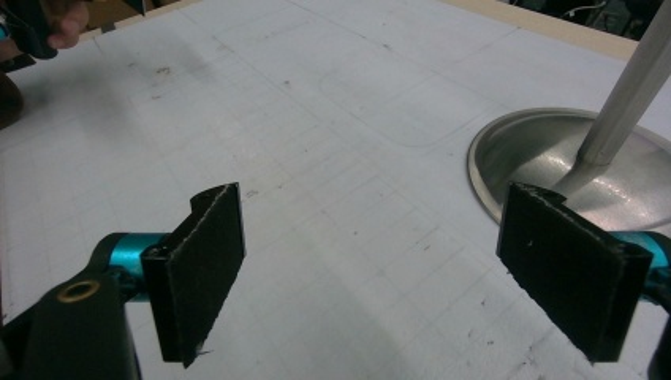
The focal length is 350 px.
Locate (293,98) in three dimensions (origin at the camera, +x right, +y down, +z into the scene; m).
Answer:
(-0.039, -0.086, 0.327)

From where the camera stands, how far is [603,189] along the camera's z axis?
211 millimetres

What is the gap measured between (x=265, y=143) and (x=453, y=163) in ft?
0.494

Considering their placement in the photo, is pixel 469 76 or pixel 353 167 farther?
pixel 469 76

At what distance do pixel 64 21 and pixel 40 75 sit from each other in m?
0.154

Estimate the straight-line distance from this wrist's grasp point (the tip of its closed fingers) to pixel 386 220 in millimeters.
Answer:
114

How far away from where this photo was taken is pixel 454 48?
35.8cm

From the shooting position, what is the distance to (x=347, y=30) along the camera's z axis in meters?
0.413

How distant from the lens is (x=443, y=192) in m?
0.233

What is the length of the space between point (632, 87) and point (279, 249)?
0.703 ft

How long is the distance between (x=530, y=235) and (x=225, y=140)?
25.9cm

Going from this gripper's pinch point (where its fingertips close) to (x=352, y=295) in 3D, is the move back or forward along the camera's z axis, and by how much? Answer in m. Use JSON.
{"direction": "forward", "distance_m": 0.079}

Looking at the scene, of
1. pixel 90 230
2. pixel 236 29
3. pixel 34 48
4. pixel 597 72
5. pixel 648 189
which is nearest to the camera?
pixel 648 189

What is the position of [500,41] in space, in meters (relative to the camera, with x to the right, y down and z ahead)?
(0.173, -0.154, 0.357)

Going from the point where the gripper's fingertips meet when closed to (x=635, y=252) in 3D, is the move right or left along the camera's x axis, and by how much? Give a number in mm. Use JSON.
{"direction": "right", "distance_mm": 47}

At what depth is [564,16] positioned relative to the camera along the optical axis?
1319mm

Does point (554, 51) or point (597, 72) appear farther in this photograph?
point (554, 51)

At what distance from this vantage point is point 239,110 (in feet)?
1.064

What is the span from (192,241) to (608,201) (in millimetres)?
237

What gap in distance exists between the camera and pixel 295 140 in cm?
28.6

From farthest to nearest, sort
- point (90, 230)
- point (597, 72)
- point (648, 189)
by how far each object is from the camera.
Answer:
point (597, 72) → point (90, 230) → point (648, 189)

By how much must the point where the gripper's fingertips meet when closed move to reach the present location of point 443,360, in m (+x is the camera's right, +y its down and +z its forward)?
(0.043, 0.075, 0.052)

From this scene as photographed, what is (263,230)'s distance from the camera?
0.747ft

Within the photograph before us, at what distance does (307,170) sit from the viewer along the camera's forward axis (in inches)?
10.29

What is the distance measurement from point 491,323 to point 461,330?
0.016 meters

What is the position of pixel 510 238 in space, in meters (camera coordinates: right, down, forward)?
(0.049, 0.014, 0.096)

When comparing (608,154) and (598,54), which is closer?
(608,154)
